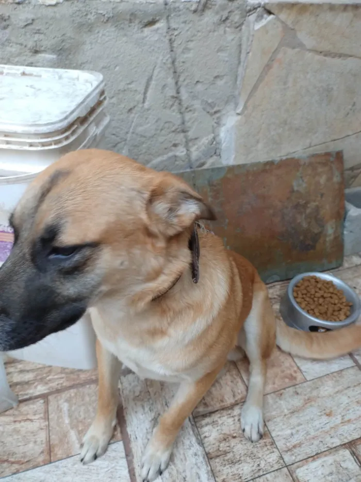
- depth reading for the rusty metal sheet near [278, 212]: 137 centimeters
